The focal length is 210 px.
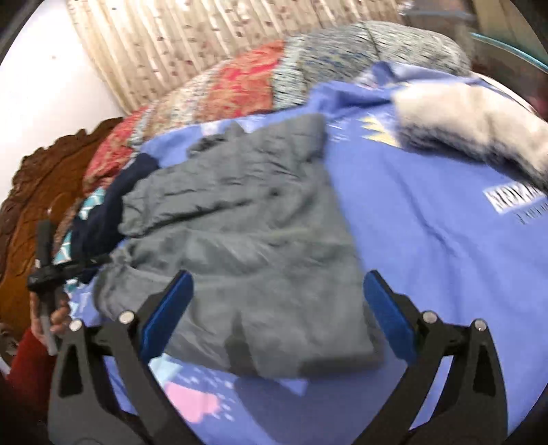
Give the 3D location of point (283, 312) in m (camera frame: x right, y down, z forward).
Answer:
(0.006, 0.092, 0.192)

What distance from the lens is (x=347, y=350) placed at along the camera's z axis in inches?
5.59

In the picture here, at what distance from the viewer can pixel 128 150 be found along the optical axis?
29.41 inches

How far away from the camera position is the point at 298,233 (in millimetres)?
244

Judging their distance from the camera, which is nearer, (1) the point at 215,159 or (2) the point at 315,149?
(2) the point at 315,149

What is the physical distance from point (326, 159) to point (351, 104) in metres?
0.20

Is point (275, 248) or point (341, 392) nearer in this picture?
point (341, 392)

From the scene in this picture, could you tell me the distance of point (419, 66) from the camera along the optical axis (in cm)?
36.6

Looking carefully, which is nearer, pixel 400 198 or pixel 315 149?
pixel 400 198

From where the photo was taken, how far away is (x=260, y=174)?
33.5 centimetres

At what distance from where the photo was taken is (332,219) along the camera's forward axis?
9.02 inches

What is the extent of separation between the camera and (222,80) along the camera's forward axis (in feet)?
1.98

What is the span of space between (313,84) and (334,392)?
60.7cm

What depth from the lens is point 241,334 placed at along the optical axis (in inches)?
7.44

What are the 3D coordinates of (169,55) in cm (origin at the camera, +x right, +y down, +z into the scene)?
(-70.3, -105.8, 91.9)

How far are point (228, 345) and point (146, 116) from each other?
0.97 m

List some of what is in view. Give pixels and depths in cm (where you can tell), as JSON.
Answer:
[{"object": "carved wooden headboard", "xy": [30, 191]}, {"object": "sheet", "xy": [428, 239], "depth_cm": 17.6}, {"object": "jacket", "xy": [246, 226], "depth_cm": 28.0}, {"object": "white fuzzy garment", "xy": [472, 116]}]

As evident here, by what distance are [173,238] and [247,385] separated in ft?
0.91
